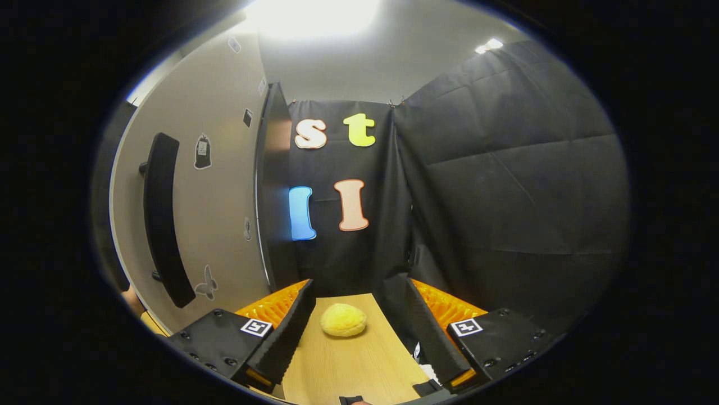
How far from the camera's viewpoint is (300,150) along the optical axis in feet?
2.848

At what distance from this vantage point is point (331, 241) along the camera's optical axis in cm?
86.2

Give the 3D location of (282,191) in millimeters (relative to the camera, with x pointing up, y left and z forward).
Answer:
(55, 252, 540)

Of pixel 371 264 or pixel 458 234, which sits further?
pixel 371 264

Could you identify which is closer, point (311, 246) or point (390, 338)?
point (390, 338)

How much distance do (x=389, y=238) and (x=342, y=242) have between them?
238 millimetres

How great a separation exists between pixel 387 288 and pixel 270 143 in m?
0.907

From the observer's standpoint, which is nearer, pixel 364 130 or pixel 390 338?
pixel 390 338

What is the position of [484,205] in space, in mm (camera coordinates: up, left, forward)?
(5, -407, 491)

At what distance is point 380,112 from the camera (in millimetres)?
1003

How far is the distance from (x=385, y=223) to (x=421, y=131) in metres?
0.557

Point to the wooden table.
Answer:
(349, 366)

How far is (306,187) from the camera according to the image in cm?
83.5

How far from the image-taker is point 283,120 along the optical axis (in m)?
0.496

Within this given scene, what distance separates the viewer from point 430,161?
726 millimetres

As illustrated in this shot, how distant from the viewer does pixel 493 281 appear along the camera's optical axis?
1.394 feet

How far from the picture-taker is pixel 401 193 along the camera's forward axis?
908mm

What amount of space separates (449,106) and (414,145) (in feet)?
0.978
